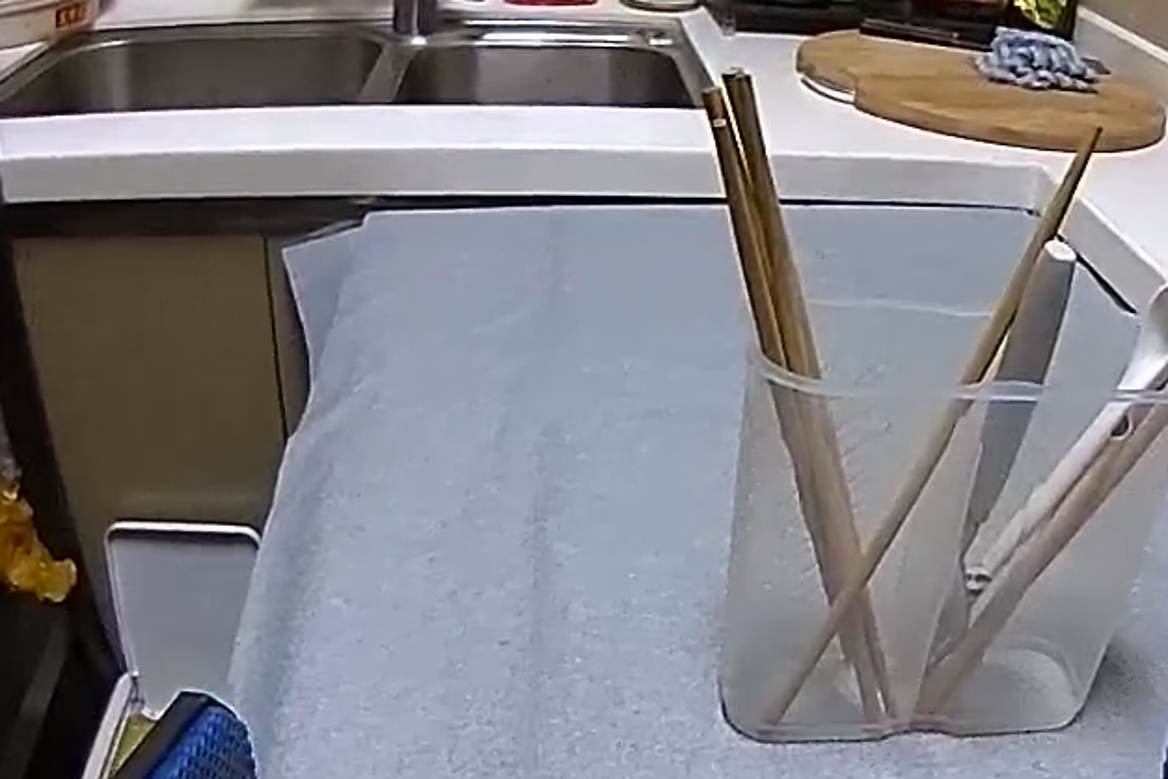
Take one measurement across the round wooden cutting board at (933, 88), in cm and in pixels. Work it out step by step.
Actual span ≈ 33.7 cm
Edge pixels: (797, 65), (1164, 128)
Apparent span = √((1164 − 797)² + (128 − 65)²) = 372 px
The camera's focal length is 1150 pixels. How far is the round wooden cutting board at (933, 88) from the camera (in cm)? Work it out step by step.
Depth = focal length × actual span ÷ apparent span = 1150 × 33.7 ÷ 372 = 104.2 cm
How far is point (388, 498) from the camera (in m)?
0.510
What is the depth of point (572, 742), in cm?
39.2
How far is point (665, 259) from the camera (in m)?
0.752
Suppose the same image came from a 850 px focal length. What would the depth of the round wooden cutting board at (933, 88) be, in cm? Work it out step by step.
Depth = focal length × actual span ÷ apparent span = 850 × 33.7 ÷ 372 = 77.0 cm
